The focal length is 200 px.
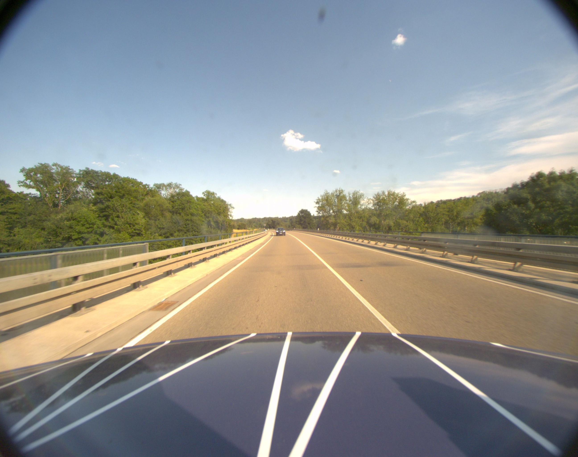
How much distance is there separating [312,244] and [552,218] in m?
23.9

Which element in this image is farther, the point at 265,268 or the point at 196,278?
the point at 265,268

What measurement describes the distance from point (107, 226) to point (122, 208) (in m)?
5.55

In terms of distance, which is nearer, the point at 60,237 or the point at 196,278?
the point at 196,278

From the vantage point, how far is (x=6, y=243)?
3910 cm

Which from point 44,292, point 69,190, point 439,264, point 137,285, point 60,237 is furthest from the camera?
point 69,190

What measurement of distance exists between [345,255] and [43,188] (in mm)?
92412

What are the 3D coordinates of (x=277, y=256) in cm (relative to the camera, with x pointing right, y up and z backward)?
(-73, -151, -1167)

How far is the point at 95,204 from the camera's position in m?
47.9

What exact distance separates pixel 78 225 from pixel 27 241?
1030 centimetres

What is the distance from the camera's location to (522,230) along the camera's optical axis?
2403cm

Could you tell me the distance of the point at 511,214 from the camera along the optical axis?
22113mm

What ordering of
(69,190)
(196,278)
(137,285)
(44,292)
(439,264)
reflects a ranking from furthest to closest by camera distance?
1. (69,190)
2. (439,264)
3. (196,278)
4. (137,285)
5. (44,292)

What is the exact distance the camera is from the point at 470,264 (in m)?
7.73

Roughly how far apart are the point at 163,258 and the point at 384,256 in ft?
32.3

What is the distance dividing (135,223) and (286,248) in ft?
156

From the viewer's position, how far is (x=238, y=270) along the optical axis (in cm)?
833

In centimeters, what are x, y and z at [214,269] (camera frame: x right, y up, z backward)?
(-301, -153, -810)

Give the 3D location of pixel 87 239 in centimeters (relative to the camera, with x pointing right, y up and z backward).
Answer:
(-4436, -199, -4433)

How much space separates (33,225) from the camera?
1864 inches

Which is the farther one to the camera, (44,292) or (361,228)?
(361,228)

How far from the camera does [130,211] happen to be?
156 ft

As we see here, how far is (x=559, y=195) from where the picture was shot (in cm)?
1988
